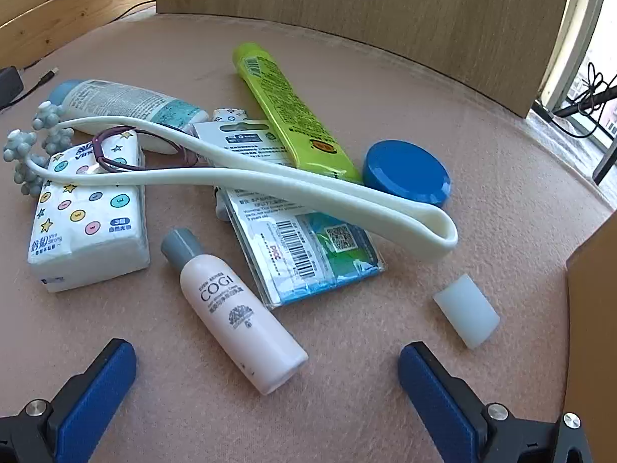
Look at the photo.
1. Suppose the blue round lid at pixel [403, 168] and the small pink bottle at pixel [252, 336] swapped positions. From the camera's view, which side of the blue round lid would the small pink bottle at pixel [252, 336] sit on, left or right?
right
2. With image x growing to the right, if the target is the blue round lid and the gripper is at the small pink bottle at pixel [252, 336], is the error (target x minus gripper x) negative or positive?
positive
